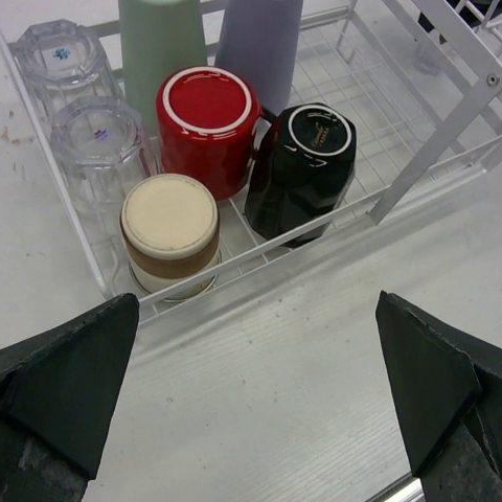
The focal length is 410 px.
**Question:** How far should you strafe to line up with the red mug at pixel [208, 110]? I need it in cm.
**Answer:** Left: 4.3 centimeters

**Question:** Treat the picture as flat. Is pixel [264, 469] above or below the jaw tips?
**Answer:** Below

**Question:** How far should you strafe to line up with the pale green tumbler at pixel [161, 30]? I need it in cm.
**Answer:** Left: 7.9 centimeters

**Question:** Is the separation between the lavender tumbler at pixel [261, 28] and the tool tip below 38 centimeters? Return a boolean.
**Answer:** True

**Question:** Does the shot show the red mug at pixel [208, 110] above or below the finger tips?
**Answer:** Above

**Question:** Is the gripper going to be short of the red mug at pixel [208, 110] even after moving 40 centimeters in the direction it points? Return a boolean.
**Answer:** False

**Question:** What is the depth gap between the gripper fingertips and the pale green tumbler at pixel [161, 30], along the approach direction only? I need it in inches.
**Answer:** 10.1 inches

